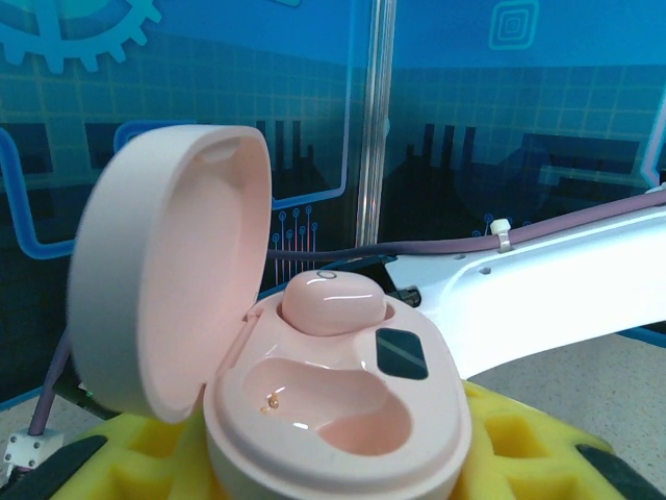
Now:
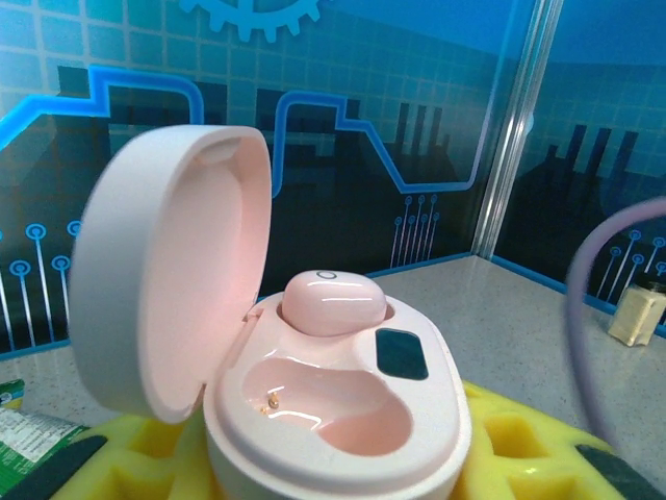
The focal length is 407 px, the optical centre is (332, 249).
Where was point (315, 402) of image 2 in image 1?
moved
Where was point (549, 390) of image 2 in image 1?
hidden
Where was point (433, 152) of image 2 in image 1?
[299, 164]
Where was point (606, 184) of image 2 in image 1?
[459, 176]
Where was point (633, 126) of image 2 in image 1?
[470, 122]
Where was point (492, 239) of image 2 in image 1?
[372, 238]
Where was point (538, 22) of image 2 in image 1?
[377, 31]
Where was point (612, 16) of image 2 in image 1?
[437, 25]
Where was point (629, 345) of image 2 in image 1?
hidden
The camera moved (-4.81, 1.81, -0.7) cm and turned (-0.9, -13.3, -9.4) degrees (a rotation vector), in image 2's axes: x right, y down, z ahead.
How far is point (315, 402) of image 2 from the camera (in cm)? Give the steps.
Same point in image 1: it moved, so can't triangulate
Depth by eye ≈ 6.5 cm
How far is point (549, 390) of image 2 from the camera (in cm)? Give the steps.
Same point in image 1: hidden, so can't triangulate
Depth by eye ≈ 48.0 cm
